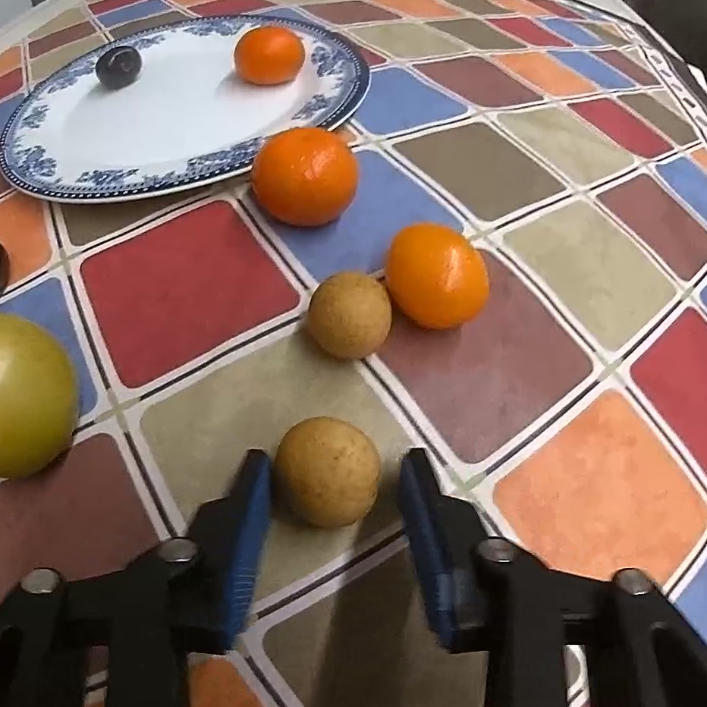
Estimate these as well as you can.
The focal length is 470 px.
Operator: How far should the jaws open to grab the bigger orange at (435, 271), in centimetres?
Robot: 3.1 cm
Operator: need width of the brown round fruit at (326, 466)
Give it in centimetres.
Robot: 2.6 cm
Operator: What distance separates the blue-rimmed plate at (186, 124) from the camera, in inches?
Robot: 8.4 in
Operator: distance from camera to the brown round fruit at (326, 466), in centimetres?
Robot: 10.6 cm
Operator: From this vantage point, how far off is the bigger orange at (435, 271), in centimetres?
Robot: 13.7 cm
